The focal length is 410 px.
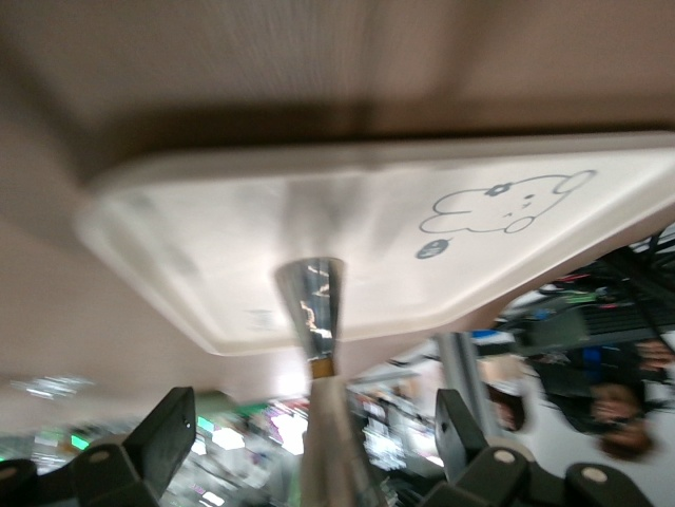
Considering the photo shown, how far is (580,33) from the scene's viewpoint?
0.307ft

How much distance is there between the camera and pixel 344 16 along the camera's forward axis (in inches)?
3.14

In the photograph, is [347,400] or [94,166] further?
[347,400]

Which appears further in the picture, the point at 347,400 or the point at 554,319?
the point at 554,319

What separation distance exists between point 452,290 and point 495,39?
25.2 centimetres

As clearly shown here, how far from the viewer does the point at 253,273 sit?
0.690ft

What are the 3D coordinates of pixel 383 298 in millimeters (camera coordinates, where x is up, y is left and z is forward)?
(-31, -32, 311)

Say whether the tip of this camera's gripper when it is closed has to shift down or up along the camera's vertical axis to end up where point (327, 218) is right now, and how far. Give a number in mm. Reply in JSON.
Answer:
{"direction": "up", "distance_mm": 78}

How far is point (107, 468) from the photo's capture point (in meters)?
0.100

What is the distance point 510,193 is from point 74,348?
1.068 feet

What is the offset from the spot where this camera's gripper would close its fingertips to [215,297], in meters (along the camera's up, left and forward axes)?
(0.039, 0.063, 0.076)

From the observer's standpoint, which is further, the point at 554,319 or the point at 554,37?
the point at 554,319

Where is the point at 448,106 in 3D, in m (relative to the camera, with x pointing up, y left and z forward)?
(0.041, -0.029, 0.111)

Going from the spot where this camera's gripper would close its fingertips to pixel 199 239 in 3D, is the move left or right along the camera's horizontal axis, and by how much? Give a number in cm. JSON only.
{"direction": "left", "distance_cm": 4.5}

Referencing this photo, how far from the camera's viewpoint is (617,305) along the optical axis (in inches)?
16.02

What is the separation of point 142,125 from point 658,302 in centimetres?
42.3

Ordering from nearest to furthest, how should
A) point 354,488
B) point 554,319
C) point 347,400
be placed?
point 354,488, point 347,400, point 554,319

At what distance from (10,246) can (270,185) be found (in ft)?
0.328

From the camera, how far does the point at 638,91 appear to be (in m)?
0.117

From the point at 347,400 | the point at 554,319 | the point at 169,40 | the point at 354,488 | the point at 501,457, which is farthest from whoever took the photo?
the point at 554,319

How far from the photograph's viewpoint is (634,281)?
32.9 centimetres

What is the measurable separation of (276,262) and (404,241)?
64 millimetres

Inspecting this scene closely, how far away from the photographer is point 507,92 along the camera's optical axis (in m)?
0.109

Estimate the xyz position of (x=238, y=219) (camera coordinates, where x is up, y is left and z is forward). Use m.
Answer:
(0.014, 0.038, 0.151)

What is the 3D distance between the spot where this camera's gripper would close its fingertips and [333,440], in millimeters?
31

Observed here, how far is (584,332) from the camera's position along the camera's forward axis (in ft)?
1.431

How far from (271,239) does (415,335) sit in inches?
14.63
